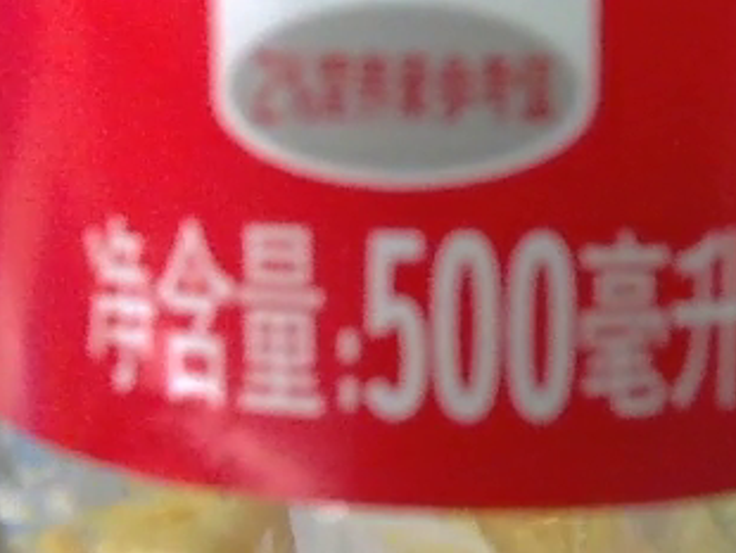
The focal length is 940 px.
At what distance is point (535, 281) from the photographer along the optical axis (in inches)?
2.13

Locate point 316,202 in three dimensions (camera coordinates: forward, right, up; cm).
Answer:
(5.4, -0.3, 0.4)

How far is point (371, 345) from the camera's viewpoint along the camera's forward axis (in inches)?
2.17

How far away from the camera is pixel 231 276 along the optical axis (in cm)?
5.6

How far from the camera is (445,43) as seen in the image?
2.05 inches

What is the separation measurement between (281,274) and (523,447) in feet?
0.058

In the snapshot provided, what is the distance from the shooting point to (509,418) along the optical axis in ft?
0.182

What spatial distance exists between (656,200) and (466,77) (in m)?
0.014

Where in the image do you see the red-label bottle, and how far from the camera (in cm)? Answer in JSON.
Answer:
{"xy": [473, 89], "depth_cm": 5.3}

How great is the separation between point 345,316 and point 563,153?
0.052 ft

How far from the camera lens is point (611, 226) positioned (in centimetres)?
5.4

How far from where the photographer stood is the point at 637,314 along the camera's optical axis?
5.5 cm

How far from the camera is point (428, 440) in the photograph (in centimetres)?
5.6

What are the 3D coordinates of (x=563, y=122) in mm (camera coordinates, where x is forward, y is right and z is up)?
(53, 11, 9)
